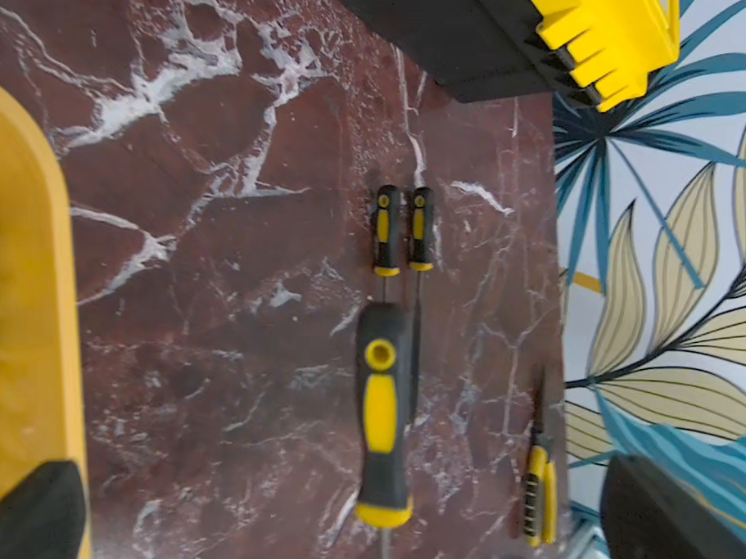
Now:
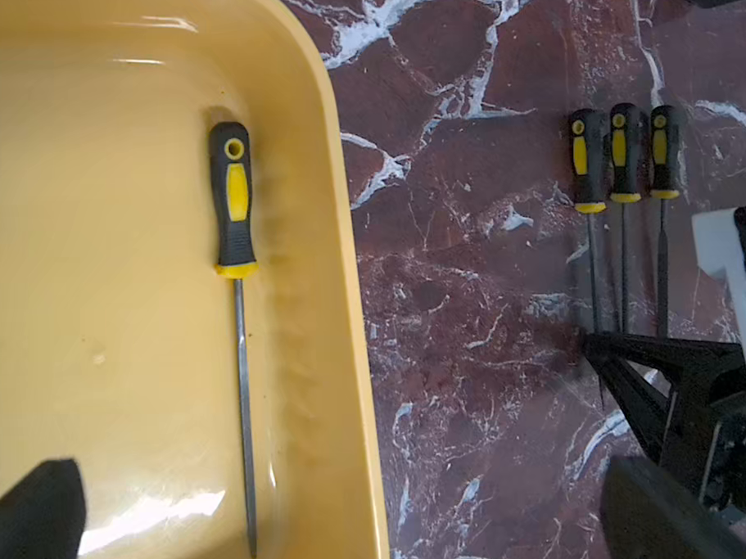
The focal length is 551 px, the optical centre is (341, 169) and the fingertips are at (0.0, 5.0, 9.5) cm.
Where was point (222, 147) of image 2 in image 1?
out of view
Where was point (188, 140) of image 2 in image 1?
out of view
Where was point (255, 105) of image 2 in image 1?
out of view
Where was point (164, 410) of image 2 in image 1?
out of view
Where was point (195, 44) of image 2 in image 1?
out of view
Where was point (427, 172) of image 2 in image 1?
[193, 252]
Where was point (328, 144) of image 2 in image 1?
[54, 237]
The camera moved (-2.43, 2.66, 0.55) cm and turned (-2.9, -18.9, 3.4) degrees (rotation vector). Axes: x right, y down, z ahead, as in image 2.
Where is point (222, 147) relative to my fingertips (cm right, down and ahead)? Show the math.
Same point in image 1: out of view, so can't triangulate
Depth ≈ 22.6 cm
Right of the camera = (x - centre x) * depth / focal length = (222 - 341) * 22.6 / 551 = -4.9 cm
Down from the camera = (y - centre y) * depth / focal length = (147 - 169) * 22.6 / 551 = -0.9 cm
From the fingertips = (right, down, depth) - fingertips = (-4.9, -0.9, 22.6) - (0.0, 5.0, 9.5) = (-4.9, -5.9, 13.1) cm
Between the fingers? no
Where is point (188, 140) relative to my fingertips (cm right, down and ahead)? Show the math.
Same point in image 1: out of view, so can't triangulate
Depth ≈ 23.2 cm
Right of the camera = (x - centre x) * depth / focal length = (188 - 341) * 23.2 / 551 = -6.4 cm
Down from the camera = (y - centre y) * depth / focal length = (140 - 169) * 23.2 / 551 = -1.2 cm
From the fingertips = (right, down, depth) - fingertips = (-6.4, -1.2, 23.2) - (0.0, 5.0, 9.5) = (-6.4, -6.2, 13.7) cm
Between the fingers? no
